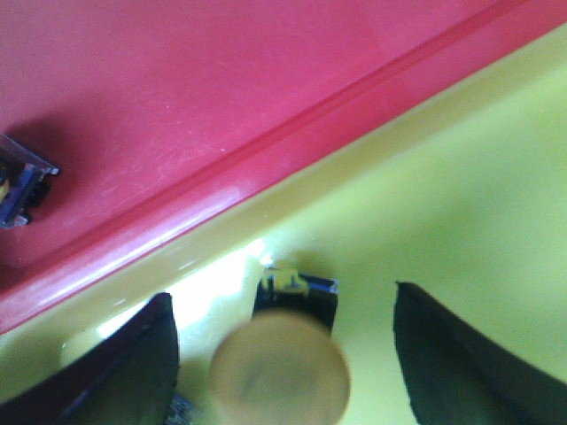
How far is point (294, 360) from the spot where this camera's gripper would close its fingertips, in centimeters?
1.6

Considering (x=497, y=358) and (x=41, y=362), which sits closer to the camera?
(x=497, y=358)

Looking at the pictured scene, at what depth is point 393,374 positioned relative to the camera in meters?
0.187

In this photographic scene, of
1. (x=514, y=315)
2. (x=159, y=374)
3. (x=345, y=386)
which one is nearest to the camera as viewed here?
(x=159, y=374)

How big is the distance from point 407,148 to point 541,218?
0.063 meters

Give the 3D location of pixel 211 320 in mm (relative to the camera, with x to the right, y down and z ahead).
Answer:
(-31, 52, 193)

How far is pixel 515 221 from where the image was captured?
18.7 cm

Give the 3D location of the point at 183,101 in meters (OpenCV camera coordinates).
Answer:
(-0.044, -0.046, 0.197)

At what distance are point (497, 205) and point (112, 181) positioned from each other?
16.9cm

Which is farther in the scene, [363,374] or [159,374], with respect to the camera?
[363,374]

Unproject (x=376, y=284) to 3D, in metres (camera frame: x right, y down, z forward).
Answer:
(0.042, 0.036, 0.189)

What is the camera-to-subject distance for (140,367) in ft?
0.295

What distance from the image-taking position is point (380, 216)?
191 millimetres

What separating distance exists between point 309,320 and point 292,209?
63mm

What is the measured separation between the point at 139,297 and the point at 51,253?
4.4cm

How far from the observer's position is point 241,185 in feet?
0.543

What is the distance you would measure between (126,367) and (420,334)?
62mm

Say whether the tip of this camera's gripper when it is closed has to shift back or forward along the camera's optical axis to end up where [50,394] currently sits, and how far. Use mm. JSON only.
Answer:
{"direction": "back", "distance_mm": 45}

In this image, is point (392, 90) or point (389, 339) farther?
point (389, 339)

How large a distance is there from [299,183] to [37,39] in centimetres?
14.2

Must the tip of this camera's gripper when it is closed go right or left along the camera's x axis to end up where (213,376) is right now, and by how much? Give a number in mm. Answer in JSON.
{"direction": "left", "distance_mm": 23}

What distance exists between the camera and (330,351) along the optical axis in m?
0.129

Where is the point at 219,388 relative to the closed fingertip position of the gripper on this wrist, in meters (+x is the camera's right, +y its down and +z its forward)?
(-0.021, 0.022, 0.010)

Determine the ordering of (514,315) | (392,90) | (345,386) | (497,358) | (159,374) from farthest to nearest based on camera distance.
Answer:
(514,315) → (392,90) → (345,386) → (159,374) → (497,358)

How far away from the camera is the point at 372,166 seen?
190mm

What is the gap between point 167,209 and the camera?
6.67 inches

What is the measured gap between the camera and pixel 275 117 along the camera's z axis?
19.4cm
